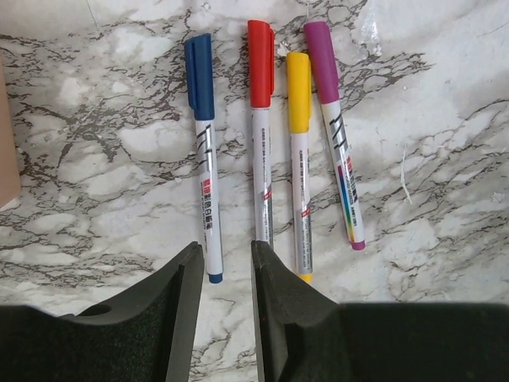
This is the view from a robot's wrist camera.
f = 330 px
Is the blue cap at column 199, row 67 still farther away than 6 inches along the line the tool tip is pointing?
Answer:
Nope
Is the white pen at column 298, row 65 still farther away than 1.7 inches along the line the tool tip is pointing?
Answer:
Yep
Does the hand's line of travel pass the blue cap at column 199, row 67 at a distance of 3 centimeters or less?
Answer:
Nope
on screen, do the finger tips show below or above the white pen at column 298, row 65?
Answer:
Below
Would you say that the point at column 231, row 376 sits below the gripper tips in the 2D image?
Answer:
Yep
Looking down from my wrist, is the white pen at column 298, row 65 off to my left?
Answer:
Nope
